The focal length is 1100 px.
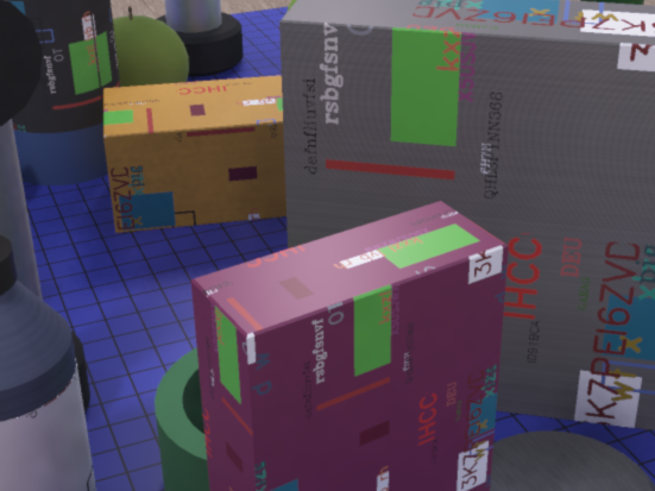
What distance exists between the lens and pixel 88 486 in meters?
0.472

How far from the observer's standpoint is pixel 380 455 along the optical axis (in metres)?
0.371

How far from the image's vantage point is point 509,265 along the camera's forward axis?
50.9 cm

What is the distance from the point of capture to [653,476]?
20.08 inches

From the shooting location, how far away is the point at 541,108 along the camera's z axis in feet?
1.532

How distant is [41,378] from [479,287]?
6.92 inches

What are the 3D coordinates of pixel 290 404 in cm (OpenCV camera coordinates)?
(-1.1, 4.9, 33.8)

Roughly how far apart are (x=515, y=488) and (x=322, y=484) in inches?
4.93

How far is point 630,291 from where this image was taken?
0.501m

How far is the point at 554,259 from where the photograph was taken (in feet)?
1.647

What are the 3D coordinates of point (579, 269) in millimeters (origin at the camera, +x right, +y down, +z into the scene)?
(116, 11, 502)

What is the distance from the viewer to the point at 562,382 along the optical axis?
0.535 m

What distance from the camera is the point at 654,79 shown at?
0.449 m

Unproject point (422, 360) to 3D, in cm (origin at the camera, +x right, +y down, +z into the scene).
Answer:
(3.1, 3.8, 36.1)
